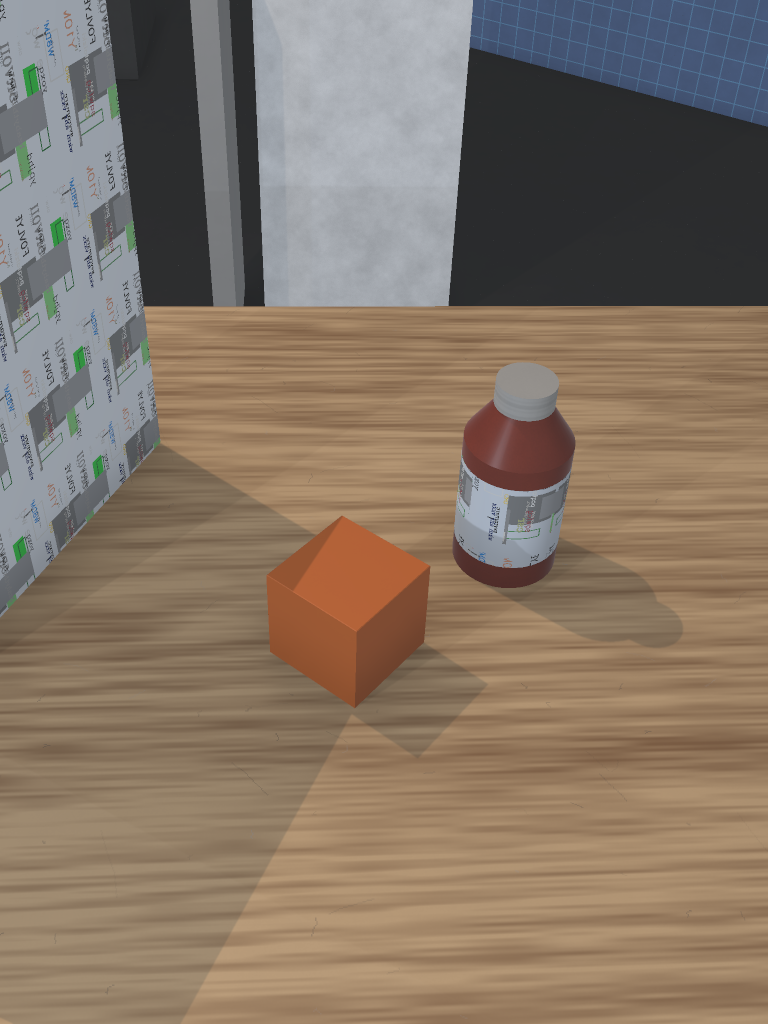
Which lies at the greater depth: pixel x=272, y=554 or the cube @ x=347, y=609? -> pixel x=272, y=554
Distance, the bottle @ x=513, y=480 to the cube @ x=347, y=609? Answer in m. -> 0.106
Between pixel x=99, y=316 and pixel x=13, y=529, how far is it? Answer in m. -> 0.115
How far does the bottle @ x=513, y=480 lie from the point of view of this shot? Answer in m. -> 0.555
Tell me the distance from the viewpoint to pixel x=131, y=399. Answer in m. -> 0.637
